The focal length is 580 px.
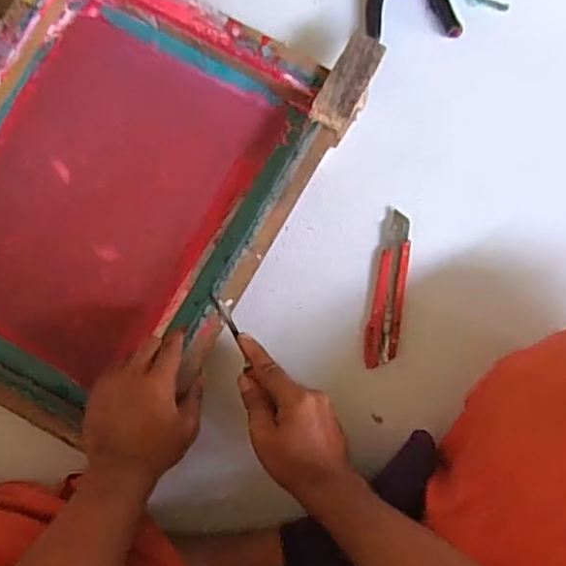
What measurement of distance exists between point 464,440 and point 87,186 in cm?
43.6

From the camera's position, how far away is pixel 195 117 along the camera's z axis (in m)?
0.614

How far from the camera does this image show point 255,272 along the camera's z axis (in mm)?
588

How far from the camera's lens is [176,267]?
599 mm

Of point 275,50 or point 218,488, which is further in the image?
point 275,50

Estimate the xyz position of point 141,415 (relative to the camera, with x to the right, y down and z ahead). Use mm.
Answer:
(-124, 116, 482)

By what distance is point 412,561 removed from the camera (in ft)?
1.394

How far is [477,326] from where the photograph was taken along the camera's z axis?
0.625 meters

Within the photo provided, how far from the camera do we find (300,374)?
57.8 cm

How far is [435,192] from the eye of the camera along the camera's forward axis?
66.0 cm

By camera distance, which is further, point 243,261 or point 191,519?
point 243,261

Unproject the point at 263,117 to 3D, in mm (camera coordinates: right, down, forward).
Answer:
(-26, -171, 622)

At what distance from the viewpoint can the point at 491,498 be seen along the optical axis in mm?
476

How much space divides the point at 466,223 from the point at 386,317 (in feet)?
0.449

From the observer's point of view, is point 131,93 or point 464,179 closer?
point 131,93

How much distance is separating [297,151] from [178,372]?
0.248 m

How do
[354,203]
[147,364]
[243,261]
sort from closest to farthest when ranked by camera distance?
1. [147,364]
2. [243,261]
3. [354,203]

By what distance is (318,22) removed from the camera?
639 mm

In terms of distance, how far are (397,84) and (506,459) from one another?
15.36 inches

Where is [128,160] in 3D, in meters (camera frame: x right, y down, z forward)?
(-0.166, -0.128, 0.598)

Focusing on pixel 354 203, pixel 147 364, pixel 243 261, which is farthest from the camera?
pixel 354 203

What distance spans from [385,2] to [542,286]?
13.38 inches

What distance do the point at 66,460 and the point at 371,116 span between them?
49.6cm
